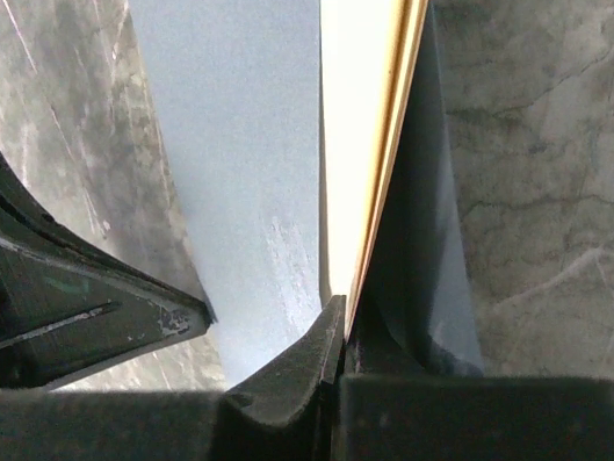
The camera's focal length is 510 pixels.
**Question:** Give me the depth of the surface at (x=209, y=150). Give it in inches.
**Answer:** Roughly 7.1 inches.

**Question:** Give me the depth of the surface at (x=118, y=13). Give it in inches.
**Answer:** Roughly 7.4 inches.

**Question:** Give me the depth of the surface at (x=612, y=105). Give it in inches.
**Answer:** Roughly 3.2 inches.

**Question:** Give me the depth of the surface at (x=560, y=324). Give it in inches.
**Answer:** Roughly 4.2 inches.

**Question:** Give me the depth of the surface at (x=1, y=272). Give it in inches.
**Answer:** Roughly 8.2 inches.

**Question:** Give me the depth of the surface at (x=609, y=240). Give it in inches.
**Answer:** Roughly 3.6 inches.

